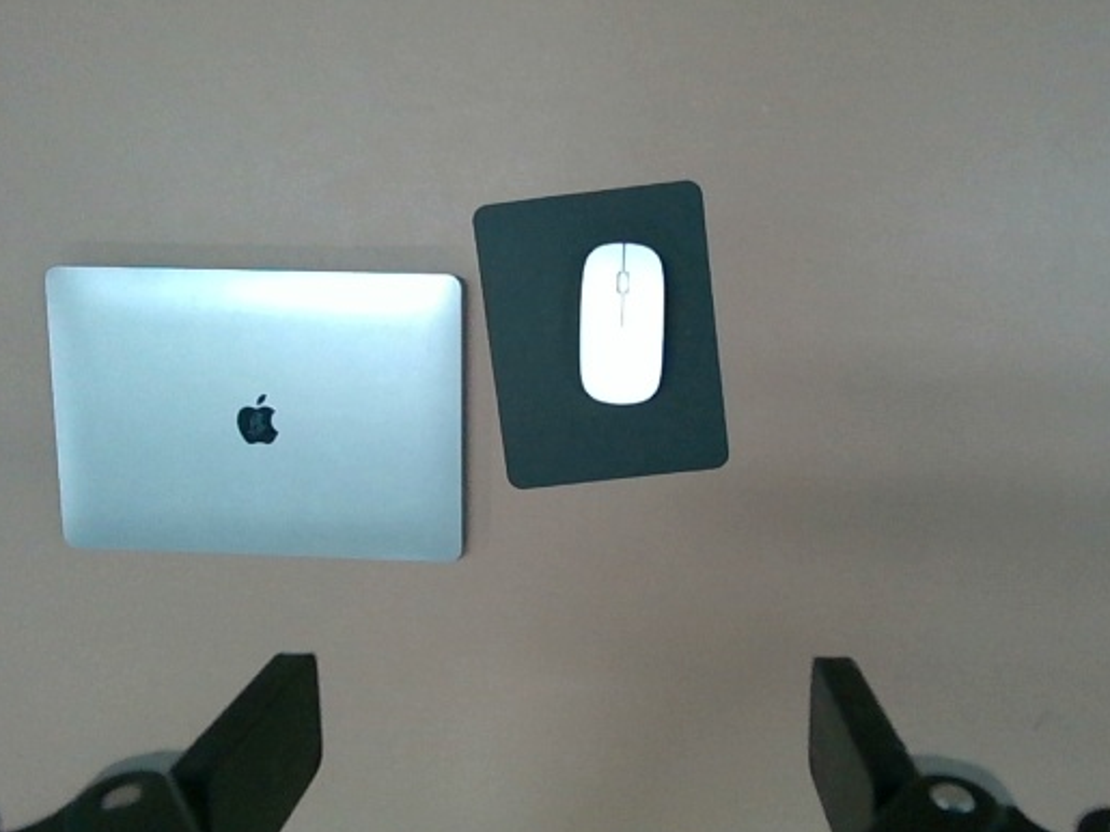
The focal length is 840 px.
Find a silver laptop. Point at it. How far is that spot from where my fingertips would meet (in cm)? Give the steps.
Where the fingertips would meet: pixel (564, 700), depth: about 16.4 cm
Silver laptop: pixel (253, 412), depth: about 61.0 cm
Forward = object depth - fingertip depth = 61.0 - 16.4 = 44.6 cm
Right of the fingertips: about -25.6 cm
Down from the fingertips: about -4.1 cm
Total distance = sqrt(forward^2 + right^2 + down^2) = sqrt(44.6^2 + (-25.6)^2 + (-4.1)^2) = 51.6 cm
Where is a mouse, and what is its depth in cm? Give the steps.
Location: (621, 276)
Edges: (622, 242), (622, 404)
Size in pixels = 404 - 242 = 162 px
Physical size: about 11.4 cm
Distance from the camera = focal length * physical size / size in pixels = 840 * 11.4 / 162 = 59.1 cm
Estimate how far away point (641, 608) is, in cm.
63.2
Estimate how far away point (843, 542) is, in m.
0.62
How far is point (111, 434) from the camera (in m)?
0.62
